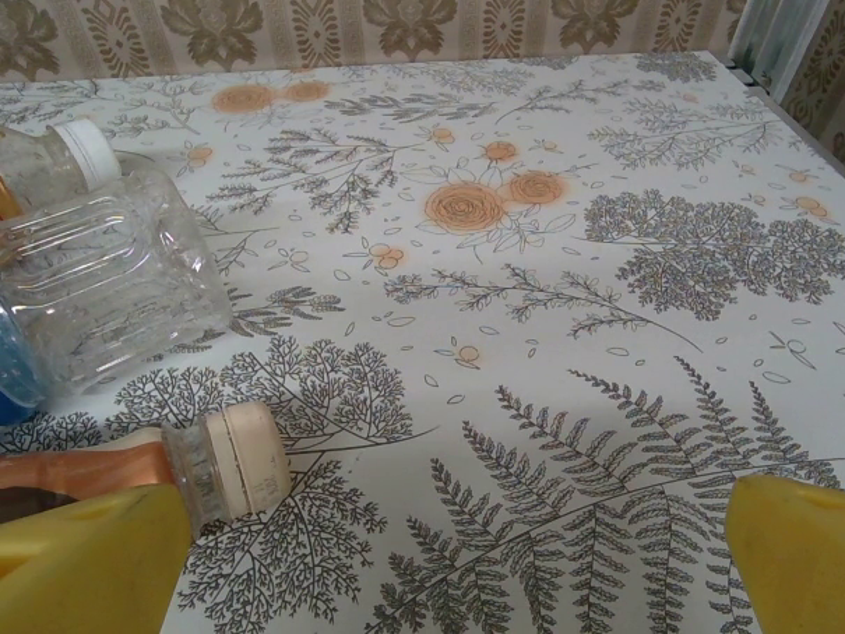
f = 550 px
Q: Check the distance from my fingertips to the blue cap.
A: 6.2 inches.
